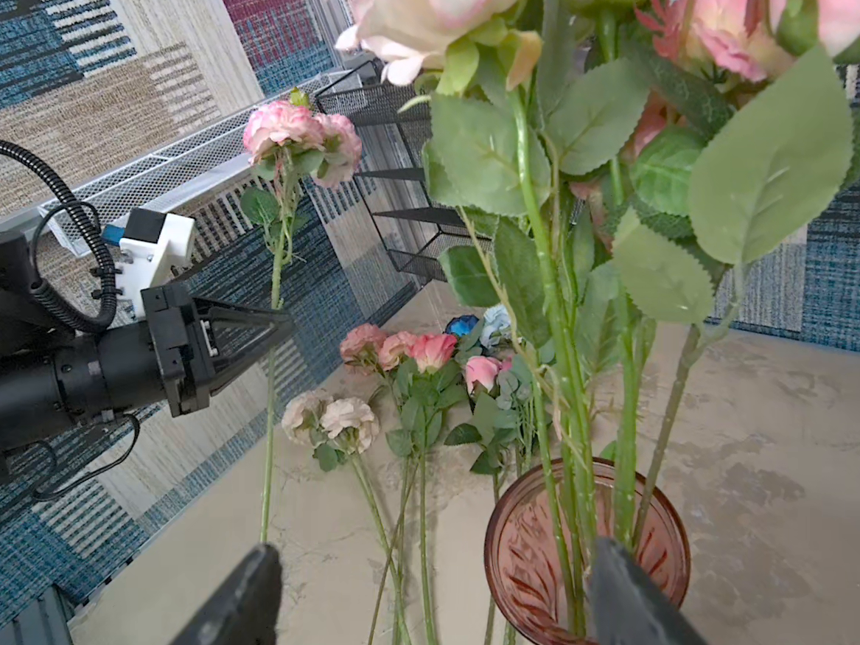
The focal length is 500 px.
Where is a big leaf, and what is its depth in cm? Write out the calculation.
Location: (771, 168)
Opposite edges: (734, 116), (819, 213)
Apparent span = √((819 - 734)² + (213 - 116)²) = 129 px
Physical span ≈ 4.5 cm
Depth = focal length × physical span / apparent span = 500 × 4.5 / 129 = 17.4 cm
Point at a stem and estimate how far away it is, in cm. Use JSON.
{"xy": [427, 586], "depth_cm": 48.9}
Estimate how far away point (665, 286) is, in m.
0.199
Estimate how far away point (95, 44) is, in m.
0.612
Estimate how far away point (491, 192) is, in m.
0.210
